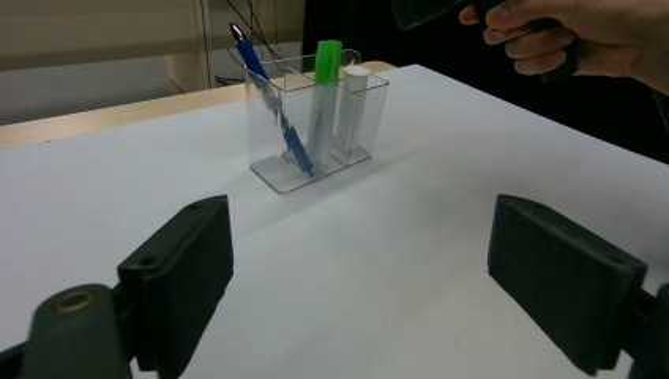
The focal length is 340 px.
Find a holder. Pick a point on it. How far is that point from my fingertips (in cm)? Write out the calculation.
Where the fingertips would meet: pixel (363, 212), depth ≈ 11.4 cm
Holder: pixel (294, 100), depth ≈ 26.4 cm
Ahead = object depth - fingertip depth = 26.4 - 11.4 = 15.0 cm
Right of the fingertips ≈ -4.1 cm
Down from the fingertips ≈ -7.6 cm
Straight-line distance = √(ahead² + right² + down²) = √(15.0² + (-4.1)² + (-7.6)²) = 17.3 cm
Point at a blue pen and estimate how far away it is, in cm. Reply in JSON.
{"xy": [245, 48], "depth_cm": 27.7}
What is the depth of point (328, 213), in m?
0.306
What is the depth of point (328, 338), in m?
0.213
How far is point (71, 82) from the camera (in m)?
1.949
